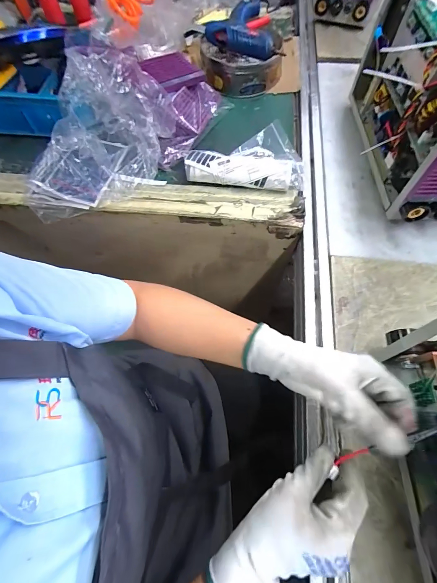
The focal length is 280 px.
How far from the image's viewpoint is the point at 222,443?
1.515ft

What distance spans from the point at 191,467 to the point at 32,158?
0.64 m

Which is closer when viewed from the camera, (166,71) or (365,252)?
(365,252)

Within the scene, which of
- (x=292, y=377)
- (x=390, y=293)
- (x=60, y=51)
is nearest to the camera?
(x=292, y=377)

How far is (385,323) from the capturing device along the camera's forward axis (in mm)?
415

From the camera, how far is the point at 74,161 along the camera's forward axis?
0.47 meters

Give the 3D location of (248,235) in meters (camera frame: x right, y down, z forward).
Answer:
(0.056, -0.103, 0.527)

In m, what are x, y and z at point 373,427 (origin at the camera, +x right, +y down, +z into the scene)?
(0.131, 0.114, 0.240)

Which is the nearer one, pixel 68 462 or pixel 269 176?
pixel 68 462

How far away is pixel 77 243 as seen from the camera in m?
0.60

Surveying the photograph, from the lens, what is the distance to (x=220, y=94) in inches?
25.32

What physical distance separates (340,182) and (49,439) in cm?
58.3

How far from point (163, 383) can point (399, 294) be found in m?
0.41

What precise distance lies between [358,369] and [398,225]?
1.124 feet

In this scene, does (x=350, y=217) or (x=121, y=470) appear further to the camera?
(x=350, y=217)

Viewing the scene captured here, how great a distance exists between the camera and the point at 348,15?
2.554ft

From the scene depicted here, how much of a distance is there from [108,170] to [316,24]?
80.5 cm

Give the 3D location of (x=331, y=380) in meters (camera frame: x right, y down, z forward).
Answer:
(0.102, 0.080, 0.257)

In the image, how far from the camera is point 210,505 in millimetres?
429

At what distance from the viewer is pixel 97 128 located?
0.54m

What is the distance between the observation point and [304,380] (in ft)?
0.89

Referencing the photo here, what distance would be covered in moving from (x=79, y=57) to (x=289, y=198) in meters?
0.42

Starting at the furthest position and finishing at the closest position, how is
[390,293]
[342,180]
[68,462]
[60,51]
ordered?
[60,51], [342,180], [390,293], [68,462]
